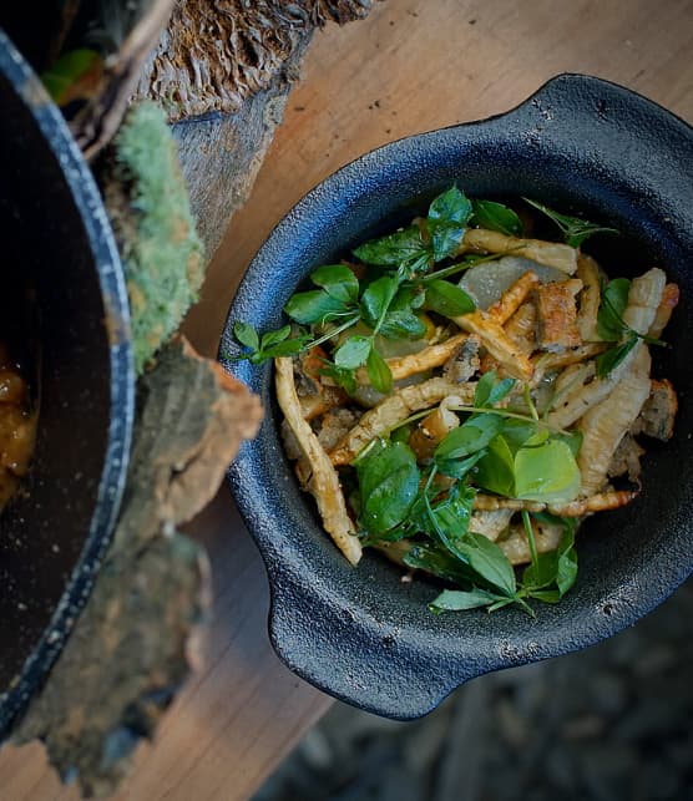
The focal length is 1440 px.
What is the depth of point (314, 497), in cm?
49.8
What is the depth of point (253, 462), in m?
0.47
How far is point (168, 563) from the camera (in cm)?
36.1
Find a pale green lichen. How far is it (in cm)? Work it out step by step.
Location: (153, 229)
Edge pixels: (141, 371), (146, 102)
Size in the image = sqrt((146 - 141)^2 + (371 - 102)^2) = 269 px
Actual size ≈ 7.2 cm
Distance = focal length * actual size / size in the image = 1440 * 7.2 / 269 = 38.5 cm
